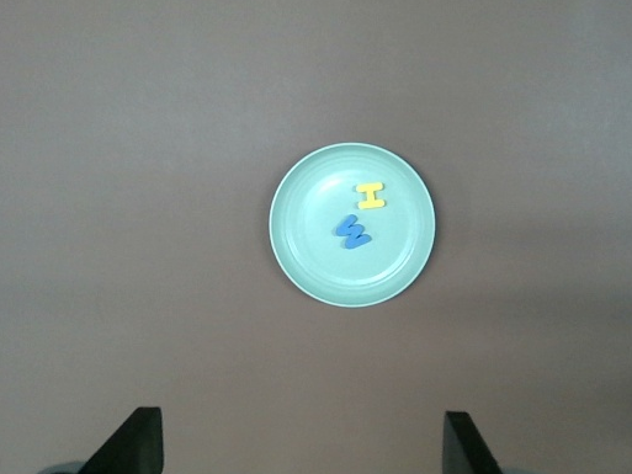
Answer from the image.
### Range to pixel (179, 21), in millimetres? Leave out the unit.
588

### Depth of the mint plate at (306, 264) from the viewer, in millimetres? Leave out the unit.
604

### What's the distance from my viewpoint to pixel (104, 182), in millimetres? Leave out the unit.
630

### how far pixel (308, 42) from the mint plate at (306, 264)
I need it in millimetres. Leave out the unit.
266

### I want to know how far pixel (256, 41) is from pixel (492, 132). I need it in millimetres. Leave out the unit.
301

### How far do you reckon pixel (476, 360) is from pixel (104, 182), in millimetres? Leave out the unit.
535

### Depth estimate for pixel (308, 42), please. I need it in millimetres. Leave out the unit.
574

